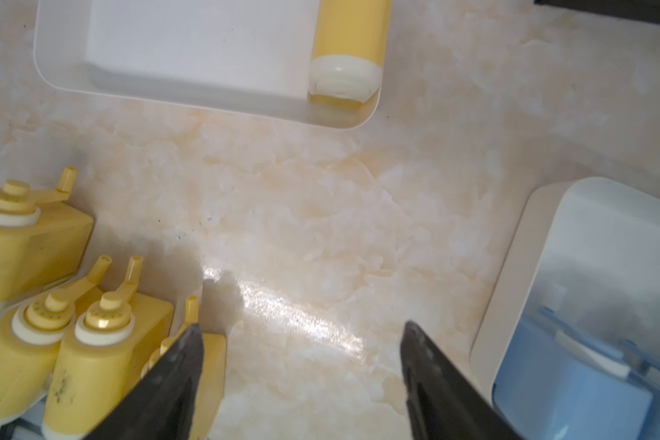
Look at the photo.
end effector tip to the yellow sharpener at (6,379) distance: 21.7 centimeters
